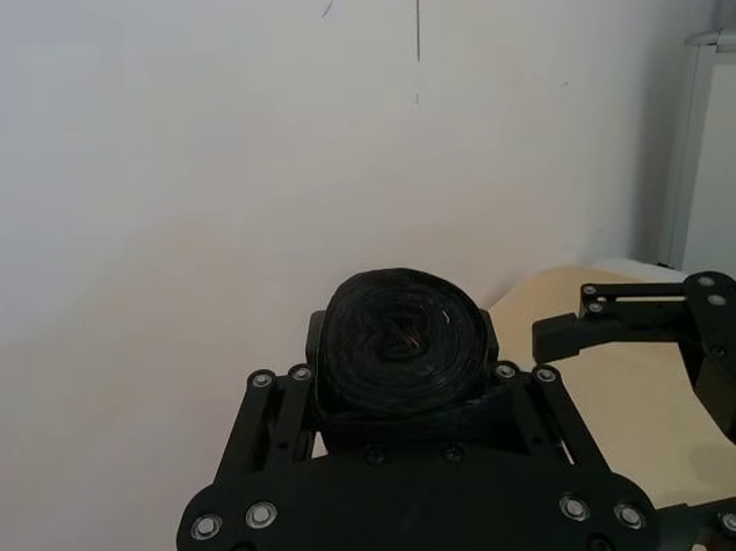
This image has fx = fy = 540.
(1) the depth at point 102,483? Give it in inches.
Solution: 10.3 inches
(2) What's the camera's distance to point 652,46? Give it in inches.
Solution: 23.2 inches
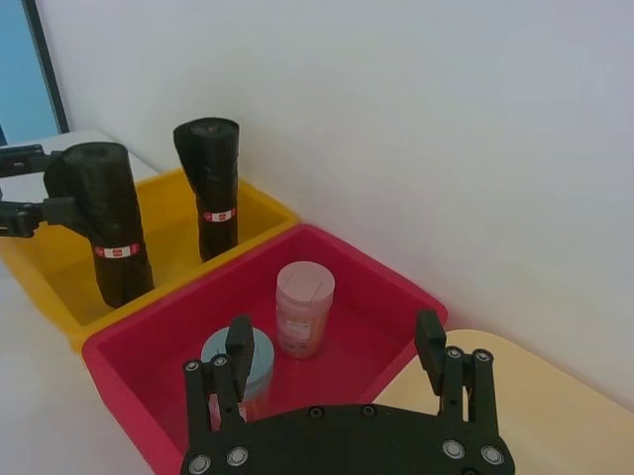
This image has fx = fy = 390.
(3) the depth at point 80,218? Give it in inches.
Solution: 12.2 inches
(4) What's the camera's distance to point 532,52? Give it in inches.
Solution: 9.3 inches
